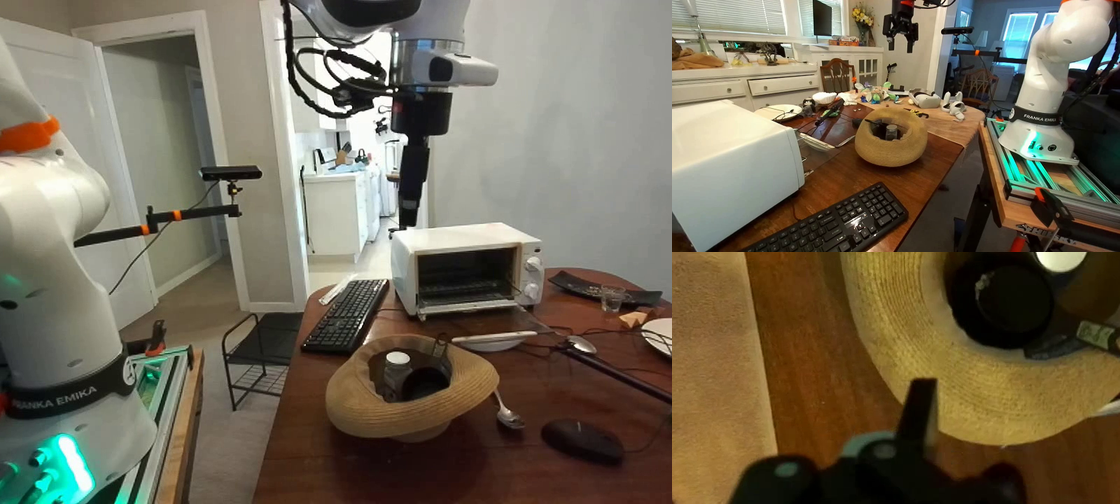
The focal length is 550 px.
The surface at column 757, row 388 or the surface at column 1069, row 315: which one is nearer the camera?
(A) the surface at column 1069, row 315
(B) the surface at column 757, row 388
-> A
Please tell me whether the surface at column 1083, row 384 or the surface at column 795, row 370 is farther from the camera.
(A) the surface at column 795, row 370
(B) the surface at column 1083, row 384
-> A
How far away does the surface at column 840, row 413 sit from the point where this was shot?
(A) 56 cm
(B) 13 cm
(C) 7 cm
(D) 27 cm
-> A
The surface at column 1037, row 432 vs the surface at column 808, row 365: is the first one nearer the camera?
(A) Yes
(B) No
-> A
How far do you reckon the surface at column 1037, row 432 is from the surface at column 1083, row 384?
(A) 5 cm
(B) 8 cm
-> A
